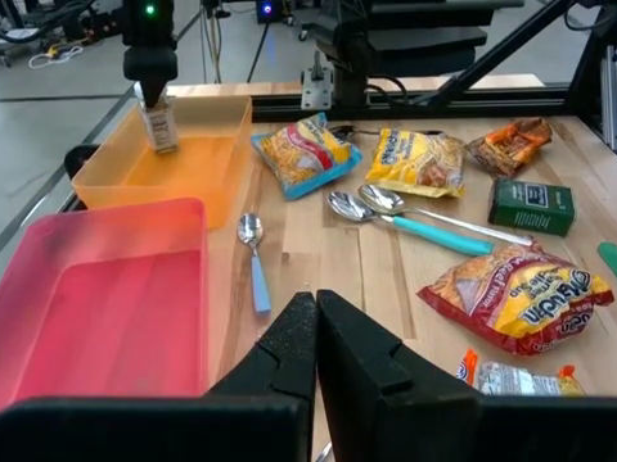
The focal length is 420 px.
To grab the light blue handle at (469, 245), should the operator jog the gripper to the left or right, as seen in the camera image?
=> Right.
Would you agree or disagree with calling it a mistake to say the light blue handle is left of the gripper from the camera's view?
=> Agree.
